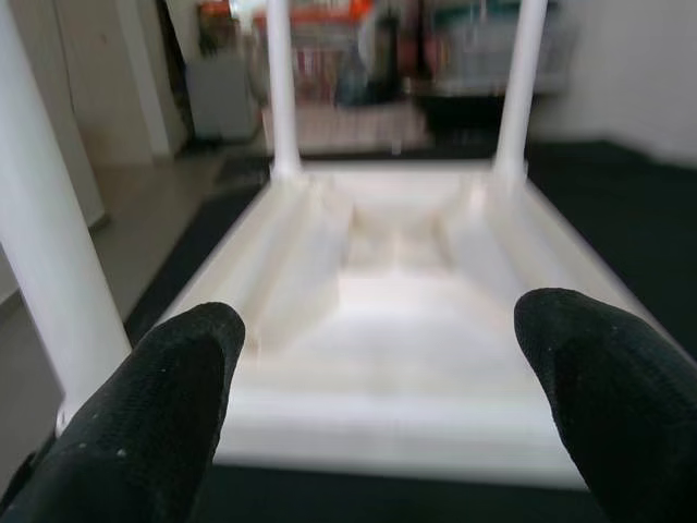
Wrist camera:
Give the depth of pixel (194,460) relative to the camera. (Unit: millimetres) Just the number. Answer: 71
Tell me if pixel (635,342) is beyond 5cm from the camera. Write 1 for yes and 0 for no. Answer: 1
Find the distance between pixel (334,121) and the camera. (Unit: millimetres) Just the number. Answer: 1219
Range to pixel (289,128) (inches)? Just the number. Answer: 23.3
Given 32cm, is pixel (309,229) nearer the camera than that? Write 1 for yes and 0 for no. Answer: 0
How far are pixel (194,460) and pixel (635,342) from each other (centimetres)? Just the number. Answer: 7.3
